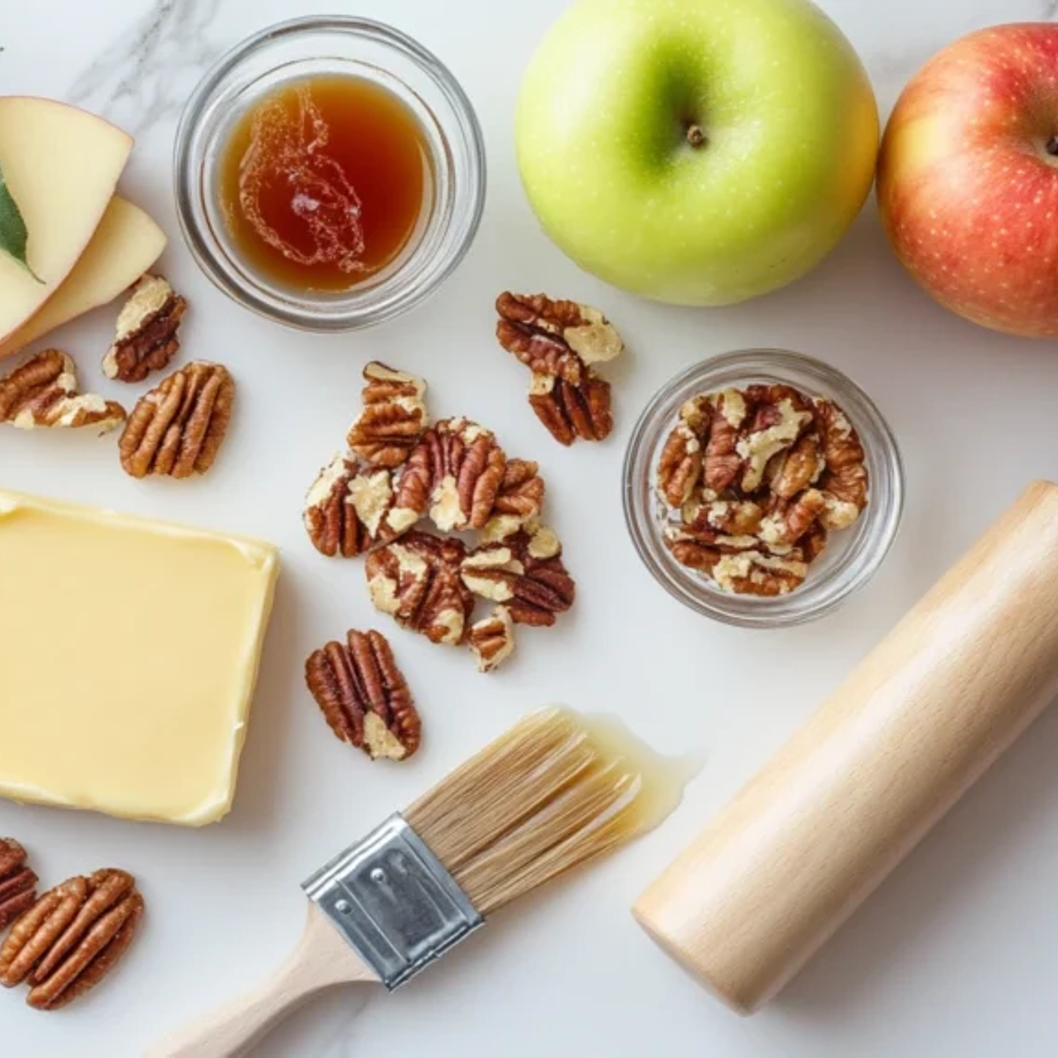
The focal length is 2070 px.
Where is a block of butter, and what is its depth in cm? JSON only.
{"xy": [96, 658], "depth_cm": 44.3}
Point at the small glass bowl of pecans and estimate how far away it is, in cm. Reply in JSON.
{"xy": [762, 487], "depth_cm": 44.2}
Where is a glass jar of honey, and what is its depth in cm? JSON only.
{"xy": [330, 172], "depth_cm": 44.3}
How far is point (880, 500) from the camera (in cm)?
43.9
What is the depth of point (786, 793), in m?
0.427
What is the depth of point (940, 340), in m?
0.449
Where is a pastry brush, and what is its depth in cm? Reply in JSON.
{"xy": [454, 863], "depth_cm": 44.0}
